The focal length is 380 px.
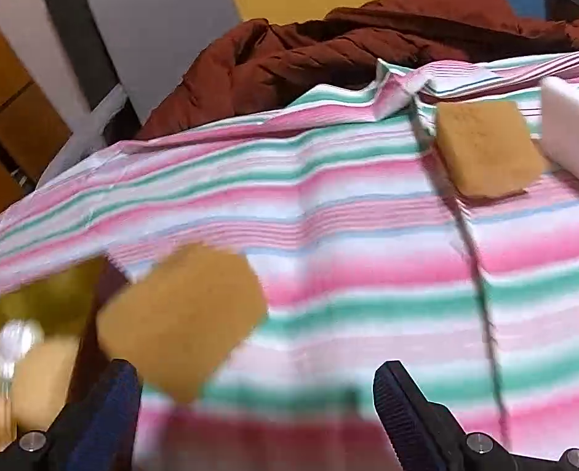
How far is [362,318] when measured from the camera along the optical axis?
0.181 m

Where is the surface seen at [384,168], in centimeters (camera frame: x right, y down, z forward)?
(6.6, -4.7, 25.7)

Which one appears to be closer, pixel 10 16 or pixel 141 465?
pixel 141 465

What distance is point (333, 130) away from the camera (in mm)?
311

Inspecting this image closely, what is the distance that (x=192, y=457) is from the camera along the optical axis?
0.514 ft

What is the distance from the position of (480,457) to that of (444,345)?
0.096 meters

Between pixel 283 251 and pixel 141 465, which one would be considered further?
pixel 283 251

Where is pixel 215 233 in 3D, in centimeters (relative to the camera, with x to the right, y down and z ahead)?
(-5.3, -0.2, 26.8)

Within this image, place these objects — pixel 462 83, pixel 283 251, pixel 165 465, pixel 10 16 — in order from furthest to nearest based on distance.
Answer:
pixel 10 16 > pixel 462 83 > pixel 283 251 > pixel 165 465

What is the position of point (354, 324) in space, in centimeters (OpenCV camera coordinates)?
(3.2, 4.3, 18.0)

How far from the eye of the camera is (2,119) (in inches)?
37.47

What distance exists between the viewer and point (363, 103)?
320 mm

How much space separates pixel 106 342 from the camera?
154mm

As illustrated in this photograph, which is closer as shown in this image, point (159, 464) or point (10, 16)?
point (159, 464)

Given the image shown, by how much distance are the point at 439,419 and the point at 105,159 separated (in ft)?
1.600

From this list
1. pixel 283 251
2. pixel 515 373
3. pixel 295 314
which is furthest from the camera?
pixel 283 251

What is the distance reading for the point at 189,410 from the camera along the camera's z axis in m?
0.176

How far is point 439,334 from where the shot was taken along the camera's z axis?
16.2cm

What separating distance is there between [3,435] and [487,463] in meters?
0.271

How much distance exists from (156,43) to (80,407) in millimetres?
957

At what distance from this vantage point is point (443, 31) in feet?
1.288

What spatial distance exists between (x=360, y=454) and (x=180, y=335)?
97mm

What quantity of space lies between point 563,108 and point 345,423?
21.8cm
